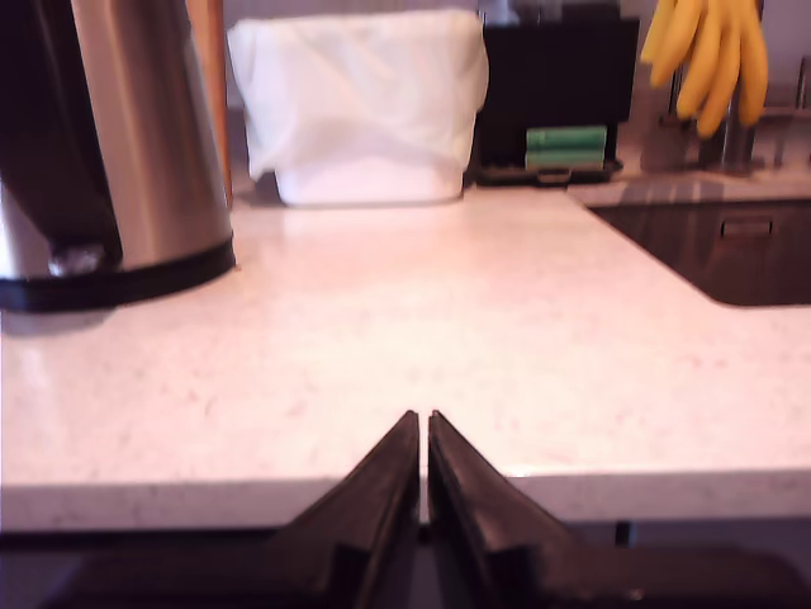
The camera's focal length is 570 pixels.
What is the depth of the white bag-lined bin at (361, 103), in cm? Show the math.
Actual size ≈ 25.2 cm
Edges: (243, 102), (483, 102)
Size in pixels = 483 − 243 = 240 px
Depth = focal length × actual size / size in pixels = 570 × 25.2 / 240 = 59.9 cm
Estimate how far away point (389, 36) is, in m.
0.553
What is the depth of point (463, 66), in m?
0.583
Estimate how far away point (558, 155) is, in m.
0.710
